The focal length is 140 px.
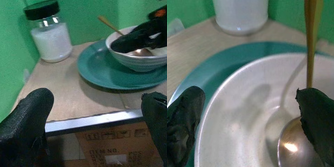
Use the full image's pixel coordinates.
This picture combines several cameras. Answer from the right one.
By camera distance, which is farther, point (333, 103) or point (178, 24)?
point (178, 24)

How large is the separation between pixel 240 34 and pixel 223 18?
1.65 inches

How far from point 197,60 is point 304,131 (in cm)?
19.9

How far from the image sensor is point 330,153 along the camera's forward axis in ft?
0.226

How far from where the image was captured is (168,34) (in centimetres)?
27.2

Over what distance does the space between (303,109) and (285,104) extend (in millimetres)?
56

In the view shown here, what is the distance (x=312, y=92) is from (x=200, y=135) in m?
0.079

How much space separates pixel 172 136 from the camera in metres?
0.058

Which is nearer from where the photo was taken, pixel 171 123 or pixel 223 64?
pixel 171 123

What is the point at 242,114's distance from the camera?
13.7 centimetres

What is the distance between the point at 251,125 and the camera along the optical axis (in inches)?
5.52

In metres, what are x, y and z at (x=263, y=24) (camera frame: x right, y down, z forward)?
(0.025, -0.119, 0.285)

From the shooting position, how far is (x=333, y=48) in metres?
0.236

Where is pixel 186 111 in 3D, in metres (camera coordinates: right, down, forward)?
(-0.032, 0.014, 0.069)

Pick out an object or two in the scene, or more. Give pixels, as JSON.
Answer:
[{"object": "brass-coloured spoon", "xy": [293, 146]}]

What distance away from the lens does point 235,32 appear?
0.261 metres

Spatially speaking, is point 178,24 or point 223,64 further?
point 178,24

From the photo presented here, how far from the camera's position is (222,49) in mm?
248
